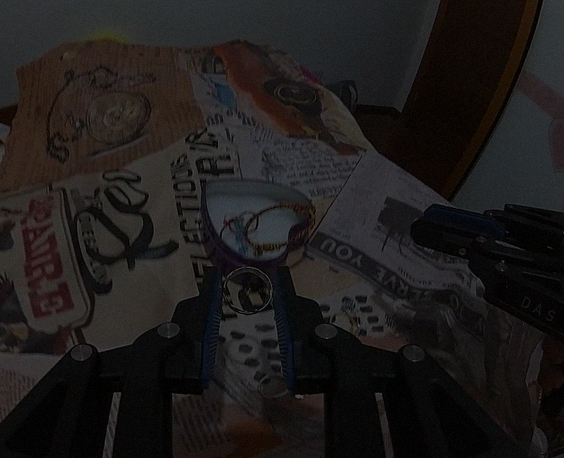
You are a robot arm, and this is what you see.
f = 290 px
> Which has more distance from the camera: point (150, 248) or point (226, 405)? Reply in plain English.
I'd go with point (150, 248).
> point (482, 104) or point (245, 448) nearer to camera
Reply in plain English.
I'd say point (245, 448).
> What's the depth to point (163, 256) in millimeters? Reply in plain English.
Somewhere near 217 millimeters.
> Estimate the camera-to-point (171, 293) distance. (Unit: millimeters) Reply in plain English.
195 millimeters, roughly.
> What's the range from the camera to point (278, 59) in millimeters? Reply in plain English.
It's 690 millimeters away.
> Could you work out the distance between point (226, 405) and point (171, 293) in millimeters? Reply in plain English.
Somewhere around 90 millimeters.
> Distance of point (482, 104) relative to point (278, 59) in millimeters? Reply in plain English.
Roughly 1496 millimeters.
